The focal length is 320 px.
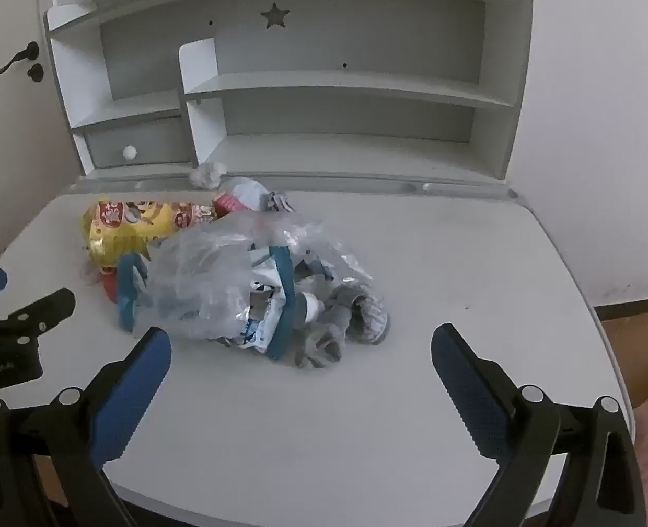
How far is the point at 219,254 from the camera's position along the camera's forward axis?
207mm

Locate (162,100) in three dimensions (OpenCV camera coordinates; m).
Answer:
(-0.269, -0.272, 0.439)

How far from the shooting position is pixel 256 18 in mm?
411

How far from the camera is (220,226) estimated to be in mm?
233

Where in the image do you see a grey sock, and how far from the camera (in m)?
[343,321], 0.228 m

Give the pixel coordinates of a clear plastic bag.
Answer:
(234,281)

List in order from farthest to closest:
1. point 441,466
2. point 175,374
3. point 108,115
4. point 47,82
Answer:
point 47,82 > point 108,115 > point 175,374 > point 441,466

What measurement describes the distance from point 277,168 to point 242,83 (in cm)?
13.7

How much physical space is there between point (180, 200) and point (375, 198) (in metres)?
0.258

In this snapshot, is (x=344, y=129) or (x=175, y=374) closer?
(x=175, y=374)

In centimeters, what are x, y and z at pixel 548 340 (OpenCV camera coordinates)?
(20.6, 7.4, 23.6)

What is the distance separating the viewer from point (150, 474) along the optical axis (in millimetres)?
159

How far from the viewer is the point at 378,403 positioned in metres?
0.210

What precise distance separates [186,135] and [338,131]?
0.272 metres

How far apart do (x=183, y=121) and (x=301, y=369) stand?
38.5 cm

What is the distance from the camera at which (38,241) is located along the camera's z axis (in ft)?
1.083

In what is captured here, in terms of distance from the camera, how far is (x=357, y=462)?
17.9 cm

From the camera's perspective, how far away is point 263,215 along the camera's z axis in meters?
0.249

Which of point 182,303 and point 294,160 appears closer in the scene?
point 182,303
